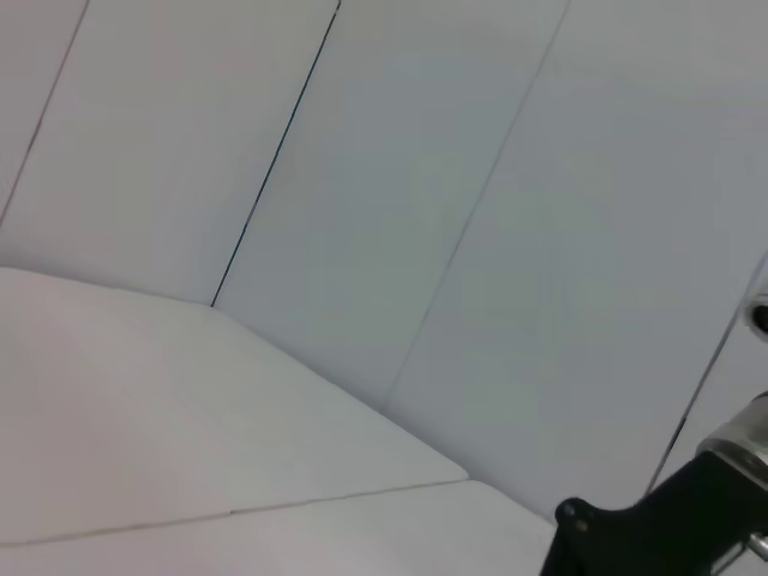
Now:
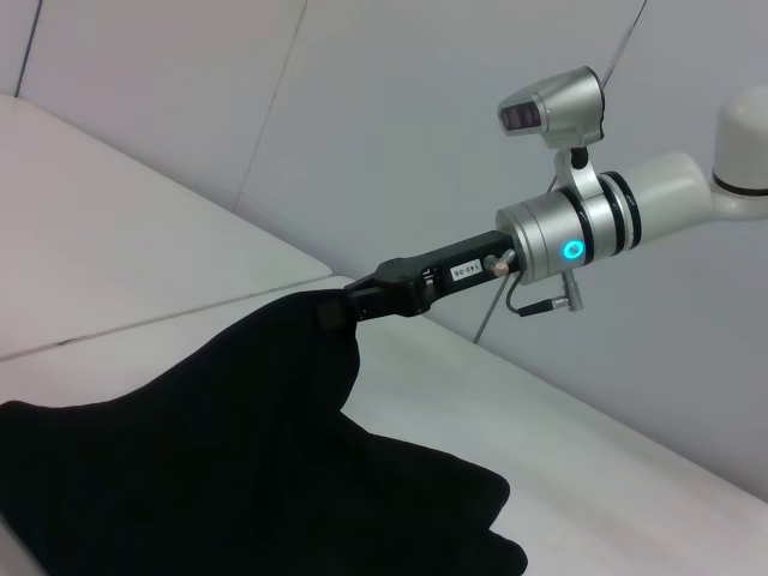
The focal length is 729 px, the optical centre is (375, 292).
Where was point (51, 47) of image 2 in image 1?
[245, 267]
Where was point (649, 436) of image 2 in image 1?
out of view
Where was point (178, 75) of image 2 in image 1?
[345, 293]
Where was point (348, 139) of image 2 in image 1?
[489, 354]
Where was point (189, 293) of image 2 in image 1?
[339, 480]
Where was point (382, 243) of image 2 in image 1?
[517, 452]
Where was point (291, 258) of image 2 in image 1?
[429, 459]
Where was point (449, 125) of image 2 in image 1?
[584, 346]
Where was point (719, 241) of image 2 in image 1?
out of view
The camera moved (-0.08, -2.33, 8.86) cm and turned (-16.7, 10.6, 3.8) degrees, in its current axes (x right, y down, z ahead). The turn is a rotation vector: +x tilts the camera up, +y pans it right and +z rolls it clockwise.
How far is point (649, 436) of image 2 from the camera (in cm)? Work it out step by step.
Same point in image 1: out of view, so can't triangulate
Estimated depth ≈ 87.2 cm
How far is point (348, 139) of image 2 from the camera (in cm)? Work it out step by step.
Same point in image 1: (489, 354)
Lens distortion: small
With the camera's turn undone = (489, 354) rotated by (16.7, -10.6, -3.8) degrees = (350, 136)
Disparity in y = 136 - 139 = -3 px, too small to triangulate
Estimated depth ≈ 95.3 cm
